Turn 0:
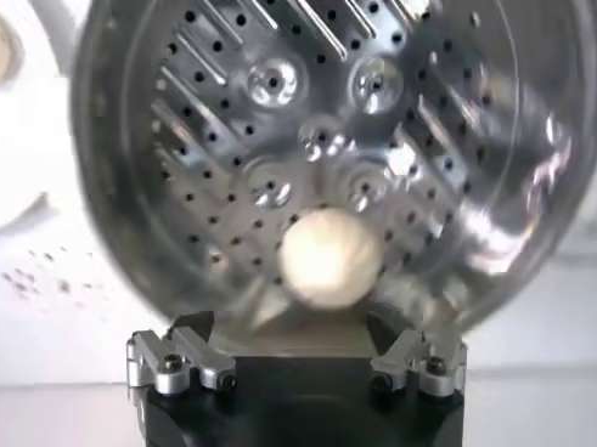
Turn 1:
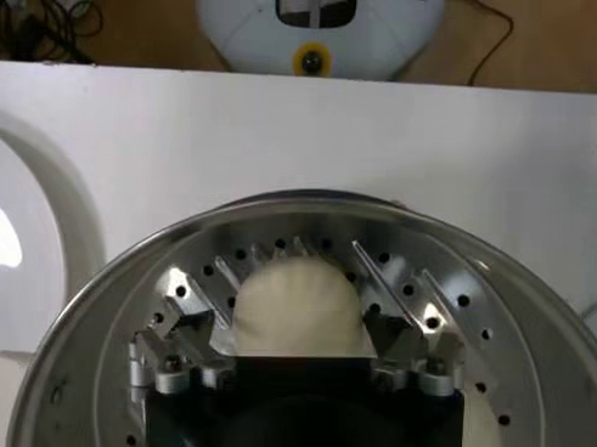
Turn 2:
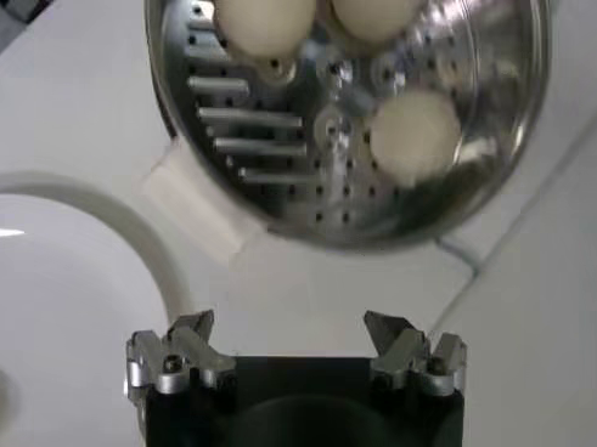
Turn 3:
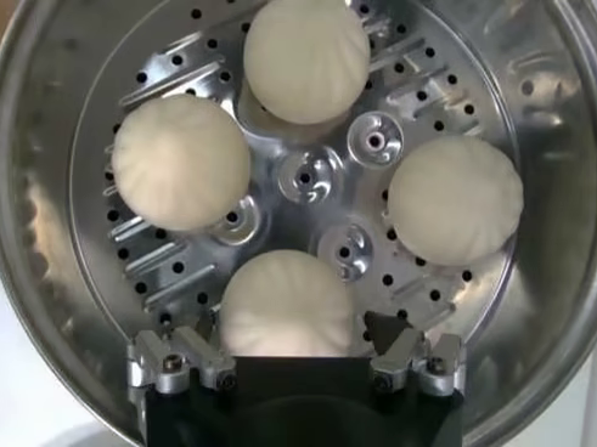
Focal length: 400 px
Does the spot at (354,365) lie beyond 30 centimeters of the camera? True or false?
false
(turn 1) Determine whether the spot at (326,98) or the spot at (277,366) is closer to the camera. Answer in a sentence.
The spot at (277,366) is nearer.
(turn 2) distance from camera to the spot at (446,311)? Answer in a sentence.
That's 55.3 centimeters.
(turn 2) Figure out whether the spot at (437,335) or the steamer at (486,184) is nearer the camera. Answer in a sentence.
It looks like the steamer at (486,184) is nearer.
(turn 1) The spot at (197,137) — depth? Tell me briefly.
Approximately 38.4 centimeters.
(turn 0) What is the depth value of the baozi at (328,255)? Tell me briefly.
Around 29.4 centimeters.
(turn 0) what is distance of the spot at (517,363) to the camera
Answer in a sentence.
Its depth is about 54.6 centimeters.
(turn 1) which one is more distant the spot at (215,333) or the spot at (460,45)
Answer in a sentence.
The spot at (460,45) is further.
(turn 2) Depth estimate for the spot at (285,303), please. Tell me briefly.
Around 49.1 centimeters.
